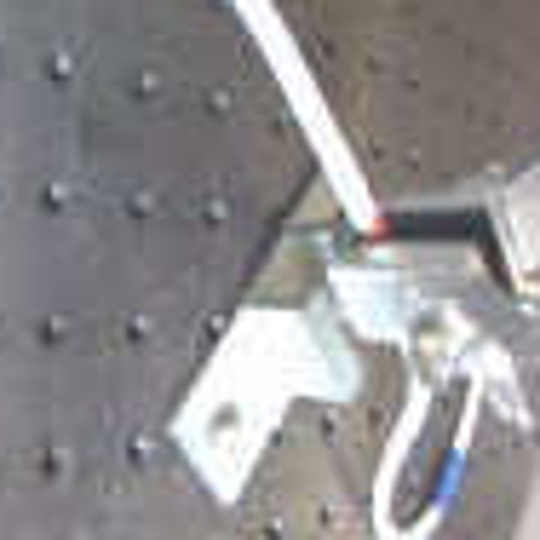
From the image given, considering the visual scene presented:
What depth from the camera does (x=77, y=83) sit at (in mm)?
144

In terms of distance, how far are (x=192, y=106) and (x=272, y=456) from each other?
3.29 inches

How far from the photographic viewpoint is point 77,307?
0.469 feet

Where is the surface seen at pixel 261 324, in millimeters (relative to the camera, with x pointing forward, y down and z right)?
(172, 12, -2)

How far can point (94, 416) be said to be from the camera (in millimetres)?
146

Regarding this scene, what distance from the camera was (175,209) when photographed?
16.3 centimetres

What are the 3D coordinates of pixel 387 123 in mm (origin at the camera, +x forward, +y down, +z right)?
(226, -42, 45)

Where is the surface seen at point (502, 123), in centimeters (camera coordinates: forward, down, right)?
(29.2, -5.6, 12.0)

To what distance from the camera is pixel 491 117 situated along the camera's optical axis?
0.28 m

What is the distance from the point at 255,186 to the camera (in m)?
0.18

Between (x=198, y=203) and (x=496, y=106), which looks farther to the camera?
(x=496, y=106)

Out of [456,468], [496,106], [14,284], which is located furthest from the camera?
[496,106]

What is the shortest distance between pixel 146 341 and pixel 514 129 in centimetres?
22.8

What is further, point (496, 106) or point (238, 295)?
point (496, 106)

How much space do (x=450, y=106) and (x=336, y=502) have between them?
0.456 ft

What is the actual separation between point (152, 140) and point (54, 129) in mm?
28

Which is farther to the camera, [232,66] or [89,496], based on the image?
[232,66]

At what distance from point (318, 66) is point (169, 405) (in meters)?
0.10

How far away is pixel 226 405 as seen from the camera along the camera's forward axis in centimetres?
17.0

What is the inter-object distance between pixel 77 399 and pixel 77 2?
0.248 feet

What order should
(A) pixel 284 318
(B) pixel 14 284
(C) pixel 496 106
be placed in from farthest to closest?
(C) pixel 496 106
(A) pixel 284 318
(B) pixel 14 284

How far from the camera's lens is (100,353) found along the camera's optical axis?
0.15m

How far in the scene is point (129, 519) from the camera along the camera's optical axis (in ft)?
0.50
